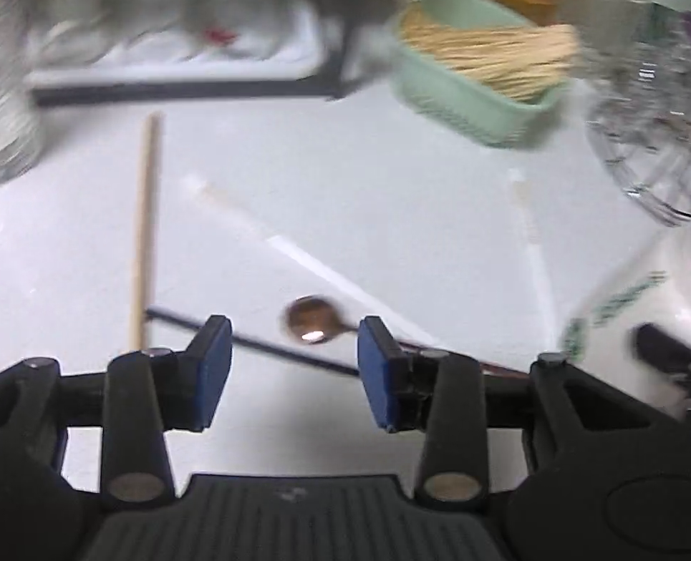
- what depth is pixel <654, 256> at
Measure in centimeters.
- It's roughly 25.1 cm from the lens.
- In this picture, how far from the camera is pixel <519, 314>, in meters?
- I'd estimate 0.338 m.
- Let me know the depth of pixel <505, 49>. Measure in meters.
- Somewhere near 0.375 m.
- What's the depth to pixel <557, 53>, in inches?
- Roughly 14.2 in.
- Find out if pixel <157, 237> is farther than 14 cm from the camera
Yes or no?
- yes
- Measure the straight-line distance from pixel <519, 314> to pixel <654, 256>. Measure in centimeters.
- Roughly 10.5 cm.
